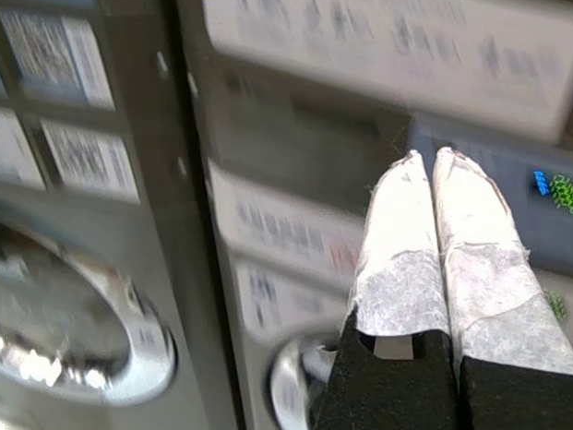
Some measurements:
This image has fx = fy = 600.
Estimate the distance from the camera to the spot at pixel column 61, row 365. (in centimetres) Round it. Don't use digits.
One hundred fourteen centimetres

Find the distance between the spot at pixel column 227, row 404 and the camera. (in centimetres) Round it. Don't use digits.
One hundred nine centimetres

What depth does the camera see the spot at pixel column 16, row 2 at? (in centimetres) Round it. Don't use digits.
Fifty-eight centimetres

